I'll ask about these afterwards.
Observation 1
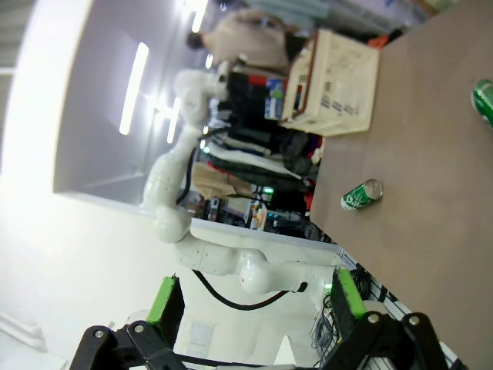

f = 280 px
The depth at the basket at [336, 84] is 0.69m.
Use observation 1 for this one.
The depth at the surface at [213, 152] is 1.74m.
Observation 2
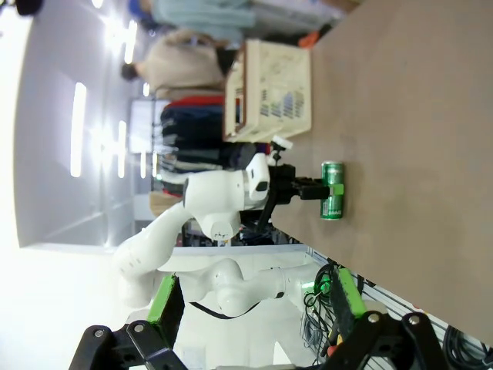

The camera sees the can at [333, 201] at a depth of 0.61m.
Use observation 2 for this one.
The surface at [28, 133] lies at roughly 1.58m from the camera.
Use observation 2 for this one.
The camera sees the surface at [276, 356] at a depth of 1.07m.
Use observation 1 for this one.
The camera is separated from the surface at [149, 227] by 1.61m.
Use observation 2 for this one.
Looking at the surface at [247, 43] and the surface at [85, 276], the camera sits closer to the surface at [247, 43].
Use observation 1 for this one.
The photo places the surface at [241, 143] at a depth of 1.81m.
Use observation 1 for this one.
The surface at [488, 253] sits 0.28m from the camera.
